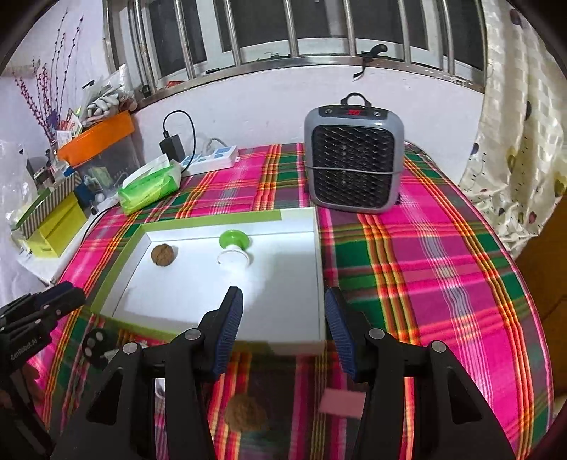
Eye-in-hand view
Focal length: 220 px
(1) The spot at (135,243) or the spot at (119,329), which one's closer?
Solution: The spot at (119,329).
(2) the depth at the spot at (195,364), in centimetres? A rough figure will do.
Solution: 6 cm.
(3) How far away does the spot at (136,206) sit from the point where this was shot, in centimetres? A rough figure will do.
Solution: 35 cm.
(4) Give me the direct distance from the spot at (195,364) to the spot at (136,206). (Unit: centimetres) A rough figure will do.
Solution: 39 cm.
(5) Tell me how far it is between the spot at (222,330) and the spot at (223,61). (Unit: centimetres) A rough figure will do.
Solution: 62 cm.
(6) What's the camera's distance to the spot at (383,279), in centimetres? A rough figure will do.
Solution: 19 cm.
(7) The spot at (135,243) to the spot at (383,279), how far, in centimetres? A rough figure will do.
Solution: 30 cm.
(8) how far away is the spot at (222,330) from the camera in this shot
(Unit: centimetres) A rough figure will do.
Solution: 8 cm.
